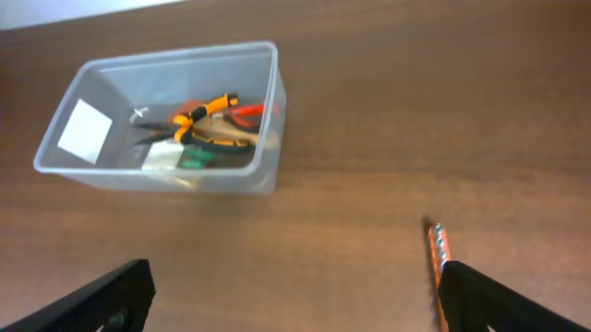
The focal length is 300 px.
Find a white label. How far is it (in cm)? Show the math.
Position in the image: (85, 133)
Edges: (75, 154), (96, 110)
Span in the image = sqrt((96 - 75)**2 + (154 - 110)**2) = 49 px
True span ~ 7.9 cm
Depth = focal length * true span / span in the image = 300 * 7.9 / 49 = 48.4 cm
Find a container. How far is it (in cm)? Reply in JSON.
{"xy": [87, 152], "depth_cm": 46.0}
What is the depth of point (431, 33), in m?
0.460
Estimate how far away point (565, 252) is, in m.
0.302
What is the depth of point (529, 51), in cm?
40.8
